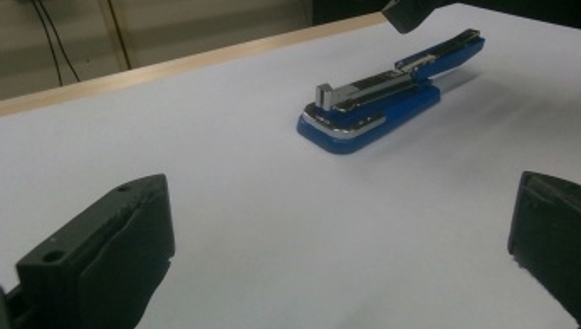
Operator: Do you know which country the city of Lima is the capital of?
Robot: Lima is the capital of Peru.
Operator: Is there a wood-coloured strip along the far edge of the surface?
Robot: Yes, a wood-coloured strip runs along its far edge.
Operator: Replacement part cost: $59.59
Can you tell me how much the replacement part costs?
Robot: $59.59
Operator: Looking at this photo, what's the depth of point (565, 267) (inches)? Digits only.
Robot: 2.9
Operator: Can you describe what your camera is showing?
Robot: My camera shows a blue and silver stapler lying opened out on a white surface, with my dark gripper fingers at the left and right.
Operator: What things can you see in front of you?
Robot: I can see a blue stapler, a white work surface, my dark gripper fingers and some thin dark cords in the background.
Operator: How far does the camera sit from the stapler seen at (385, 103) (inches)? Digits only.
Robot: 11.5
